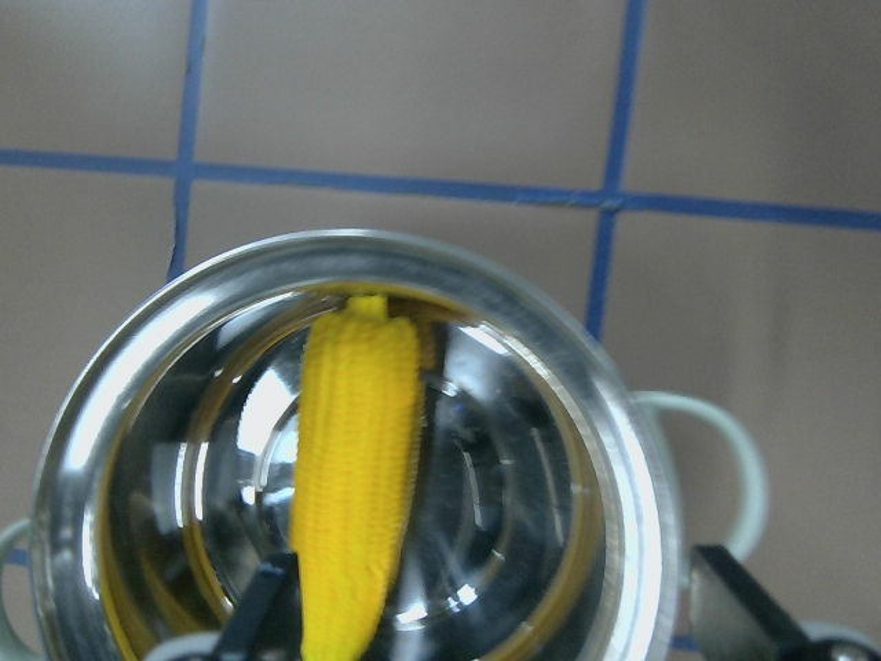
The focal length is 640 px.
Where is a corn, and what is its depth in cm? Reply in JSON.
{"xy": [359, 391], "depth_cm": 27.1}
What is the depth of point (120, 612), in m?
0.253
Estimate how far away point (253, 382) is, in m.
0.312
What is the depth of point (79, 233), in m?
0.375
